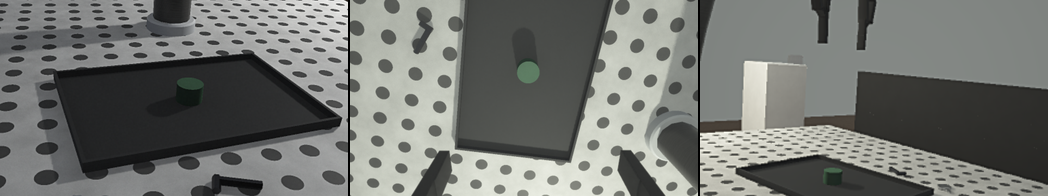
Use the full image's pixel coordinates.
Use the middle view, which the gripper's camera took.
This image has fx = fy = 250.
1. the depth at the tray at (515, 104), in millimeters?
The depth is 416 mm.
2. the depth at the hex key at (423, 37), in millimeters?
The depth is 370 mm.
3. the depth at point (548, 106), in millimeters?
The depth is 420 mm.
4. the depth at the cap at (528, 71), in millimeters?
The depth is 373 mm.
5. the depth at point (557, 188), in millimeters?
The depth is 484 mm.
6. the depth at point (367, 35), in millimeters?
The depth is 373 mm.
